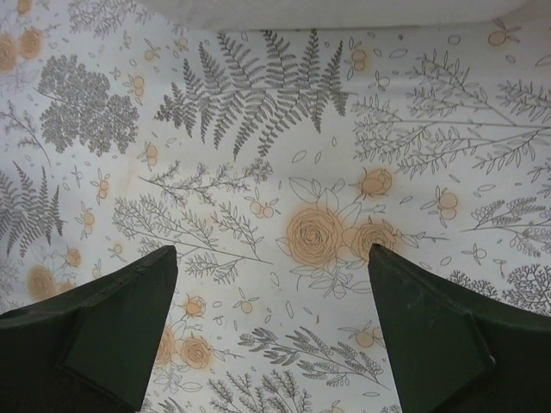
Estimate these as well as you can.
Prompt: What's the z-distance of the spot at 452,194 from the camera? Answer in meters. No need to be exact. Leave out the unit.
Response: 0.21

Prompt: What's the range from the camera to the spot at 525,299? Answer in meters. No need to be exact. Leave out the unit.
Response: 0.20

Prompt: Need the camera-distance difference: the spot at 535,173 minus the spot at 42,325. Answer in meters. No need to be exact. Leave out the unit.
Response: 0.13

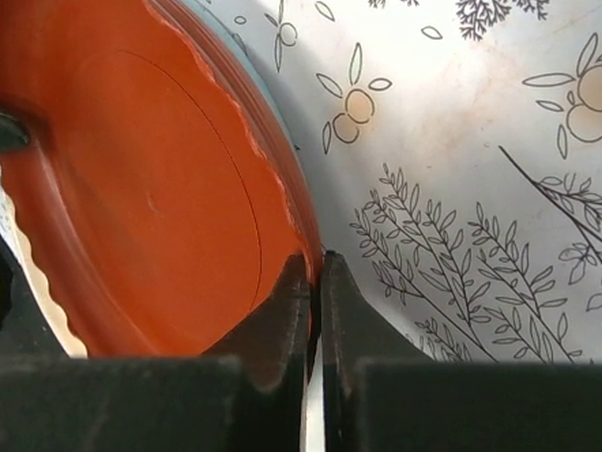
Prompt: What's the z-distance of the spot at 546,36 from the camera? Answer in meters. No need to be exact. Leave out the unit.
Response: 0.11

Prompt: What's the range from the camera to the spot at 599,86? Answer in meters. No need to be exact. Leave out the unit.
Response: 0.11

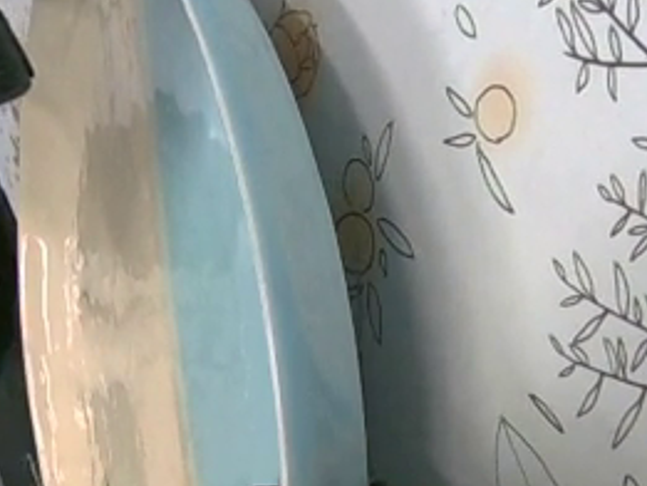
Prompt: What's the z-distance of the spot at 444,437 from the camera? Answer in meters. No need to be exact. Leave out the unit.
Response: 0.15

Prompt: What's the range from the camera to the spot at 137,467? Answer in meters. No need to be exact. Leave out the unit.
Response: 0.24

